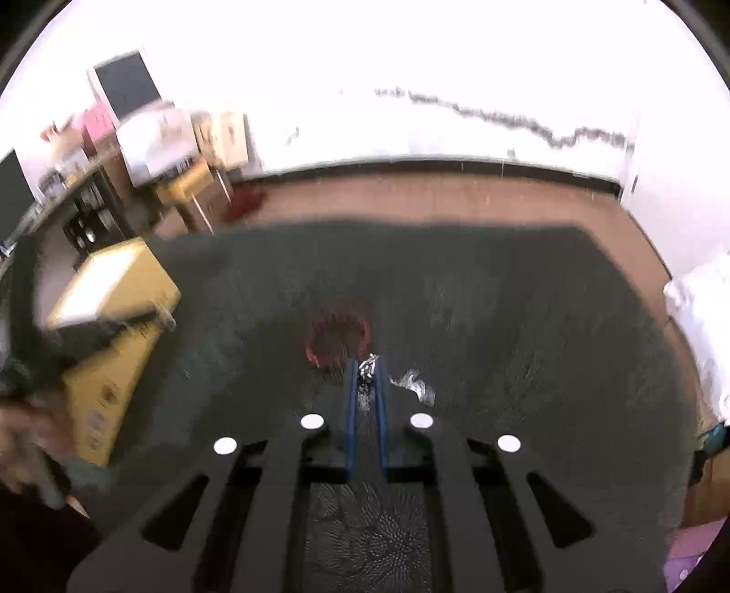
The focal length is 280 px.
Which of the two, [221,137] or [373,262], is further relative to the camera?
[221,137]

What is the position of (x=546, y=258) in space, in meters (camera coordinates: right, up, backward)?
(0.234, 0.053, -0.307)

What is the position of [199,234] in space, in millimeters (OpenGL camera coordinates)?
(-352, 136, -501)

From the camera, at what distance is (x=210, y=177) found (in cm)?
124.8

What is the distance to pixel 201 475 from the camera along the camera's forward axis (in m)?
0.05

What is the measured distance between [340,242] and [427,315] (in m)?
0.17

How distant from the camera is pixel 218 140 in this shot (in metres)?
1.24

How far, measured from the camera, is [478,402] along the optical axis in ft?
0.70

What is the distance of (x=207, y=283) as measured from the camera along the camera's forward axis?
380mm

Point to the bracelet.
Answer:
[338,338]

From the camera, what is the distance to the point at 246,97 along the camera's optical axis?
1168 millimetres

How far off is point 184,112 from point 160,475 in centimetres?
170.0

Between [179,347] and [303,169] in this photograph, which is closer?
[179,347]

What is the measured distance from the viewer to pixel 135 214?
1.11 metres

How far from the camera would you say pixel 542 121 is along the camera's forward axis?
3.264ft

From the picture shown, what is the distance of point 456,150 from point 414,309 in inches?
52.19

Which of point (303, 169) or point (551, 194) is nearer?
point (551, 194)

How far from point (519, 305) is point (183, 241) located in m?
0.62
